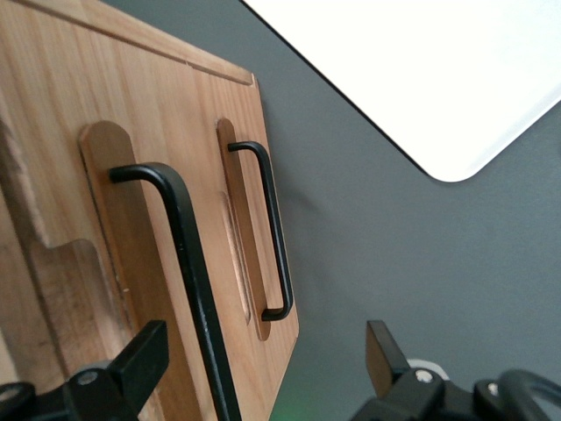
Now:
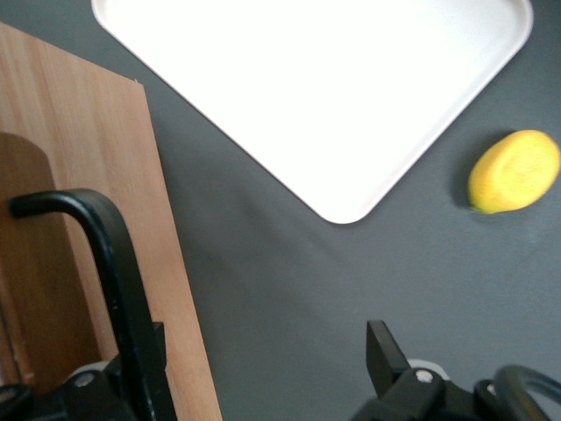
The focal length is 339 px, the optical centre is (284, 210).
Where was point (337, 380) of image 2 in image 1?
[423, 327]
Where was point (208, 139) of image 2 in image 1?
[318, 94]
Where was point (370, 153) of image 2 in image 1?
[484, 113]
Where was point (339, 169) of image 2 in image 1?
[450, 129]
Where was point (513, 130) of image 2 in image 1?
out of view
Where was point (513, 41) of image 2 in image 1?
out of view
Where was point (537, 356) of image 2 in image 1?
out of view
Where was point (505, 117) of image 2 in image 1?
out of view
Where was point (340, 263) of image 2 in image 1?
[440, 220]
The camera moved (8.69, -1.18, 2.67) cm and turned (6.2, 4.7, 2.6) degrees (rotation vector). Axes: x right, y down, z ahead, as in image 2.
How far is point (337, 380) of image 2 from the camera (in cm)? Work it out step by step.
Same point in image 1: (423, 327)
Lens distortion: small
Without the rotation = (423, 327) rotated by (-6.2, -4.7, -2.6) degrees = (403, 359)
Parallax in x = 403 - 337 = 66 px
Pixels from centre = 403 - 284 = 119 px
Depth = (focal length × move right - pixels from centre × move ahead) / parallax = (339 × 8.69 - 119 × 2.67) / 66 = (2945.91 - 317.73) / 66 = 2628.18 / 66 = 39.8 cm
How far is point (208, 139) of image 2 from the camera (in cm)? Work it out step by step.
Same point in image 1: (318, 94)
Lens distortion: small
Without the rotation = (318, 94) rotated by (-6.2, -4.7, -2.6) degrees = (285, 133)
Parallax in x = 285 - 208 = 77 px
Pixels from centre = 285 - 284 = 1 px
Depth = (focal length × move right - pixels from centre × move ahead) / parallax = (339 × 8.69 - 1 × 2.67) / 77 = (2945.91 - 2.67) / 77 = 2943.24 / 77 = 38.2 cm
